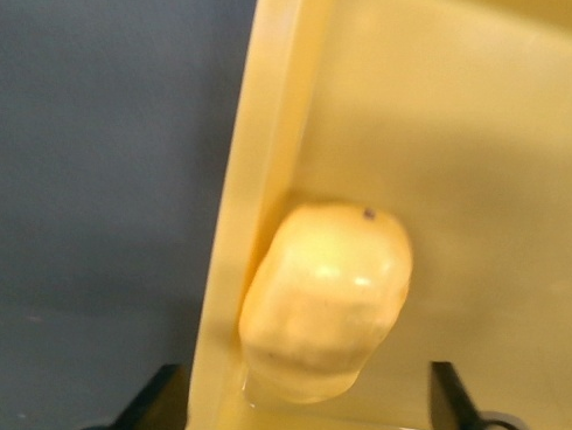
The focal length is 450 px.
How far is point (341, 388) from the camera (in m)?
0.19
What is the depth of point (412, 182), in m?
0.20
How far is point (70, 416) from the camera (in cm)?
24.4
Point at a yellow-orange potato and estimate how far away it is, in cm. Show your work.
Position in the image: (325, 296)
Edge pixels: (254, 277), (384, 339)
Apparent size = sqrt((384 - 254)**2 + (339 - 277)**2) = 144 px
True size ~ 5.6 cm
Distance from the camera = focal length * true size / apparent size = 450 * 5.6 / 144 = 17.5 cm
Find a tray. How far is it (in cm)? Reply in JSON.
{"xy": [521, 173], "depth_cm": 20.4}
